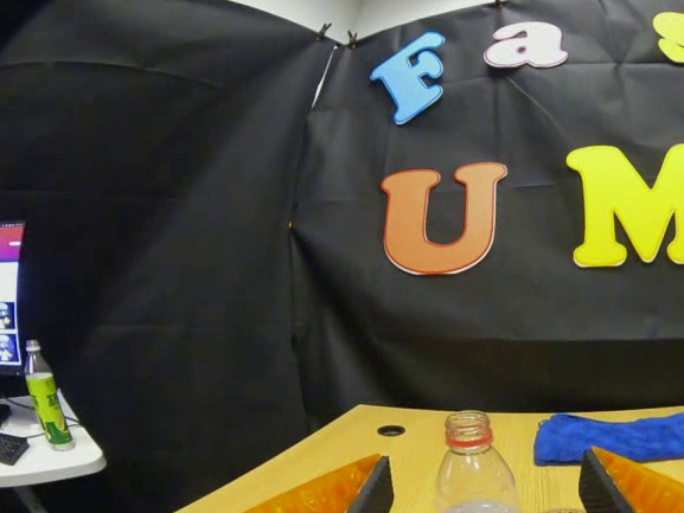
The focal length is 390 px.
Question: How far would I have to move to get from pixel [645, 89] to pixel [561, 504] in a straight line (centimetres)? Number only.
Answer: 92.0

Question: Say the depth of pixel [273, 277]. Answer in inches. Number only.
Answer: 35.9

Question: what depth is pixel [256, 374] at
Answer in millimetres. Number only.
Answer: 829

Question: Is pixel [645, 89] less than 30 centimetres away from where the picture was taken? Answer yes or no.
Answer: no

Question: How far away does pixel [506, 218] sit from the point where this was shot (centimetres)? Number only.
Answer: 69.7

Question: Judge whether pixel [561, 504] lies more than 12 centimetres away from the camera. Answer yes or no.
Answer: yes

